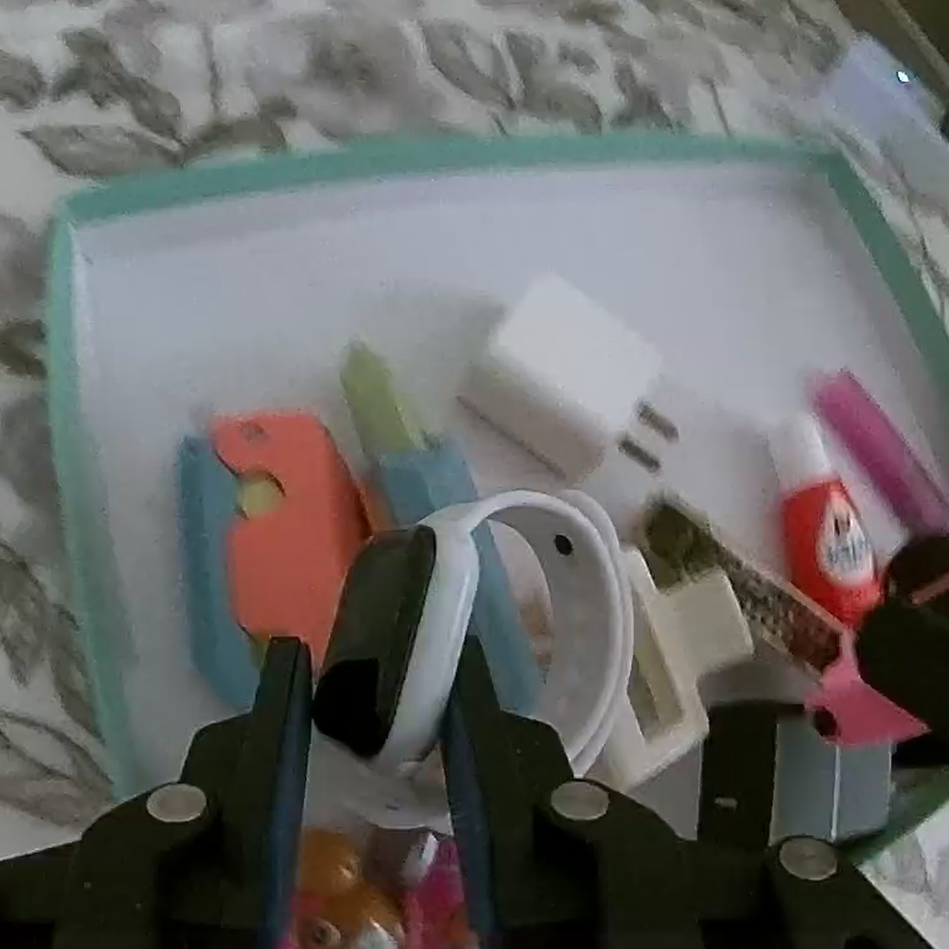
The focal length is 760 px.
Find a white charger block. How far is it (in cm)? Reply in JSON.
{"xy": [564, 378], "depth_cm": 18.8}
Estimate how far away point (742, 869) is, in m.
0.069
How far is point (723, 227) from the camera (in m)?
0.252
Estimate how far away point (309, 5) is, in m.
0.274
